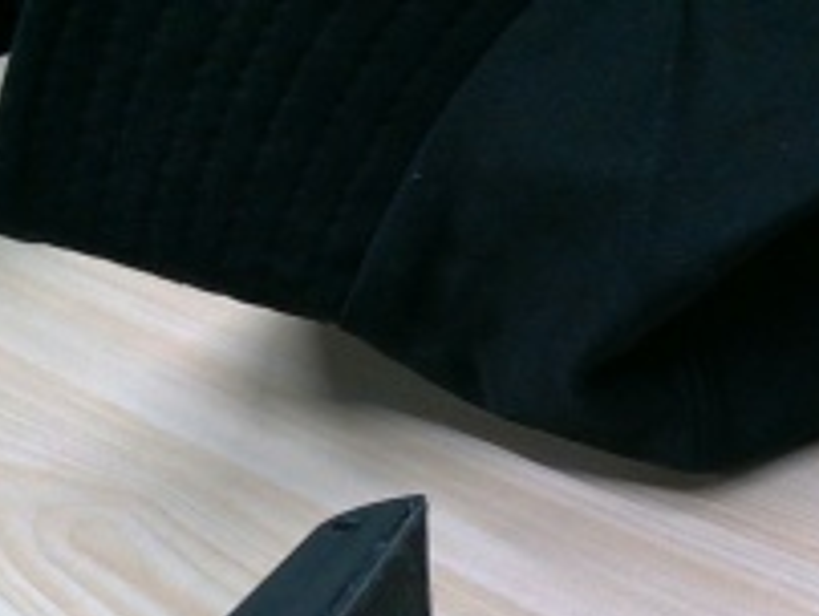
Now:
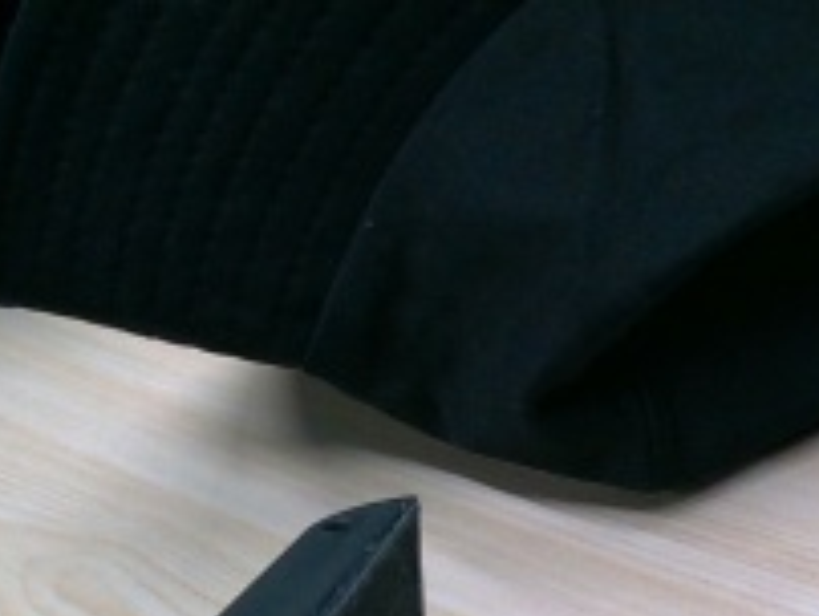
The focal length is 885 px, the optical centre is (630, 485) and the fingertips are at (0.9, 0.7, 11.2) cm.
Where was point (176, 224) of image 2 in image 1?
[210, 164]
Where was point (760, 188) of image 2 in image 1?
out of view
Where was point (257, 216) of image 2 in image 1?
[297, 161]
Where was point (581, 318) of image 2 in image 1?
[639, 287]
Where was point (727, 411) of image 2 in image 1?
[778, 393]
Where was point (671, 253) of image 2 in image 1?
[738, 224]
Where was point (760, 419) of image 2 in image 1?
[811, 403]
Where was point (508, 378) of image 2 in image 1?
[556, 347]
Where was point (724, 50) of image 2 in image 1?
[806, 9]
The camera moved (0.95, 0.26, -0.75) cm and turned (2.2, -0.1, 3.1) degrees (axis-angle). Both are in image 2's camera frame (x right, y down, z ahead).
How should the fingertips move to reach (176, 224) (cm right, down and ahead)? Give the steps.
Same point in image 1: (210, 164)
Lens distortion: small
Corrected for the turn = (210, 164) rotated by (-2.2, 0.1, -3.1) degrees = (202, 225)
Disparity in x = 202 - 176 = 26 px
Pixels from centre = 202 - 630 = -428 px
Depth = (focal length · move right - pixels from centre · move ahead) / disparity = (885 · 0.95 - (-428) · (-0.75)) / 26 = (840.75 - 321) / 26 = 519.75 / 26 = 20.0 cm
Right of the camera ≈ -10.4 cm
Down from the camera ≈ -6.0 cm
Offset = (right, down, depth) - fingertips = (-10.4, -6.0, 20.0) - (0.9, 0.7, 11.2) = (-11.3, -6.7, 8.8) cm
Between the fingers? no
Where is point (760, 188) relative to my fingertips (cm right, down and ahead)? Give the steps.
Same point in image 1: out of view, so can't triangulate
Estimated depth ≈ 17.9 cm
Right of the camera = (x - centre x) · depth / focal length = (760 - 630) · 17.9 / 885 = 2.6 cm
Down from the camera = (y - centre y) · depth / focal length = (188 - 485) · 17.9 / 885 = -6.0 cm
Offset = (right, down, depth) - fingertips = (2.6, -6.0, 17.9) - (0.9, 0.7, 11.2) = (1.7, -6.7, 6.7) cm
Between the fingers? no
